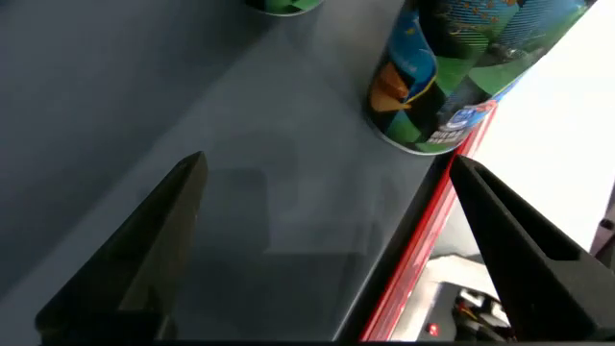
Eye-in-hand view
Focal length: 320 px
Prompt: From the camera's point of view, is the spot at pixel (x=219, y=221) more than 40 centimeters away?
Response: No.

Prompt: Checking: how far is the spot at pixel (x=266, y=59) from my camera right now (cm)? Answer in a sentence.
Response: The spot at pixel (x=266, y=59) has a depth from the camera of 19.8 centimeters.

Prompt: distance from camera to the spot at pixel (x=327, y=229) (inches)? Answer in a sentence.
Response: The distance from the camera to the spot at pixel (x=327, y=229) is 6.2 inches.

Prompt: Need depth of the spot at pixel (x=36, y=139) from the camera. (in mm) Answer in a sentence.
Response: The camera sees the spot at pixel (x=36, y=139) at a depth of 170 millimeters.

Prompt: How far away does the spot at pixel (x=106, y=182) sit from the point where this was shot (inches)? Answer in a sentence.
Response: The spot at pixel (x=106, y=182) is at a depth of 6.4 inches.

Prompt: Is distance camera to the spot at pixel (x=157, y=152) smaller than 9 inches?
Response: Yes.

